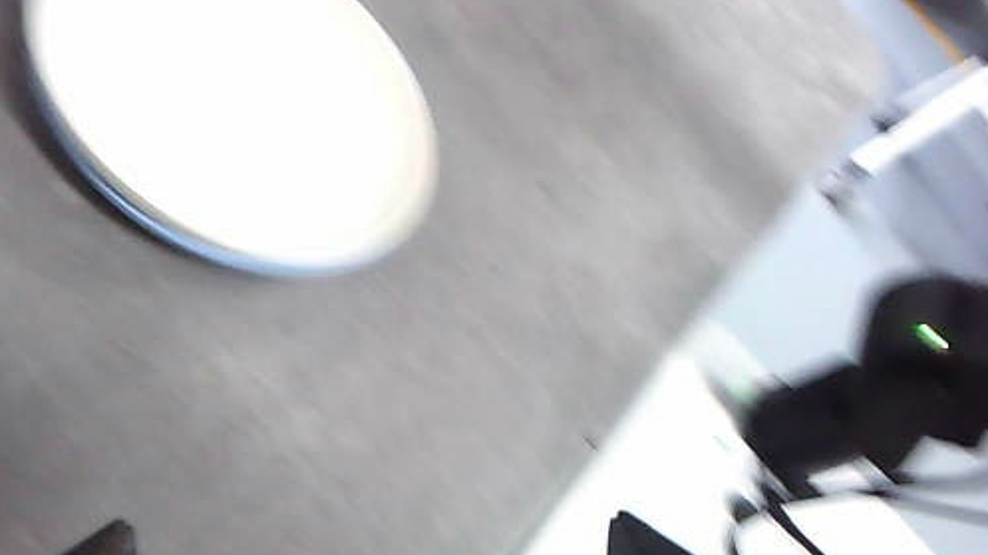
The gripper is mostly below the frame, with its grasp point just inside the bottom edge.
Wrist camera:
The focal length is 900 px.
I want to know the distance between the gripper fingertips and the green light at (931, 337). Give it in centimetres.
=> ~39 centimetres
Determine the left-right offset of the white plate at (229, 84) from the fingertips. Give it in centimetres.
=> 7 centimetres left
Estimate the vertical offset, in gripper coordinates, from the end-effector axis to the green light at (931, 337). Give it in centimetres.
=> 8 centimetres down
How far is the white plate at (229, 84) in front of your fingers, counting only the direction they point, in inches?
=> ~14 inches
